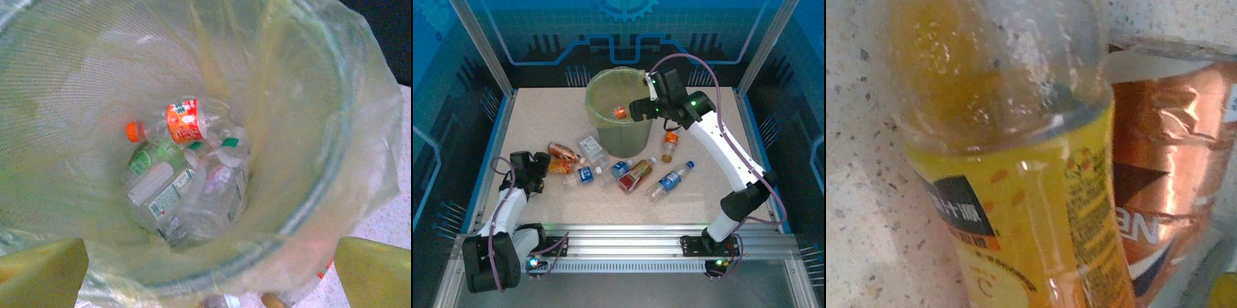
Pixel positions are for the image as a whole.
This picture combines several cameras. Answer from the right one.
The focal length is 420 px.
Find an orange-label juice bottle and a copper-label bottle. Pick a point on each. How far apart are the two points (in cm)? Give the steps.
Orange-label juice bottle: at (1006, 203), depth ≈ 10.4 cm
Copper-label bottle: at (1177, 162), depth ≈ 15.4 cm
Offset in the image plane ≈ 6.5 cm
Depth offset = 15.4 - 10.4 = 5.0 cm
Distance = sqrt(offset in the image plane^2 + depth offset^2) = sqrt(6.5^2 + 5.0^2) = 8.2 cm
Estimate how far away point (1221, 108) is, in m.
0.15
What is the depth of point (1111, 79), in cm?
15.4
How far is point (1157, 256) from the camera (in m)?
0.17
